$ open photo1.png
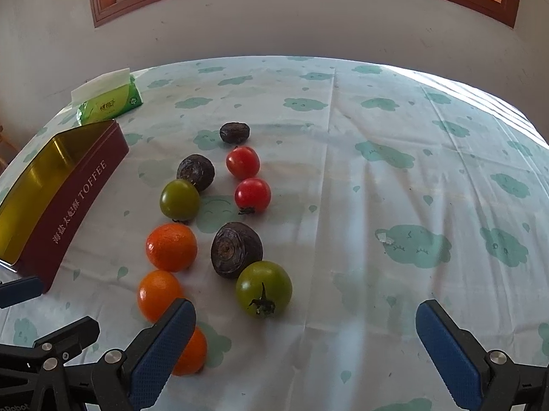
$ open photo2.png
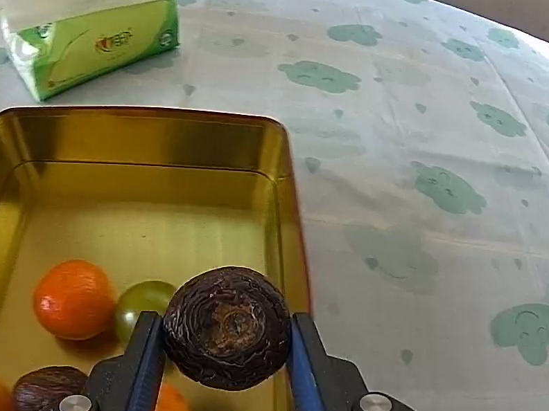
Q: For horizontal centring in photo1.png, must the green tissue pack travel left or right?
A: Right
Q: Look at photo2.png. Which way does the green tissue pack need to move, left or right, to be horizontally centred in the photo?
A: Right
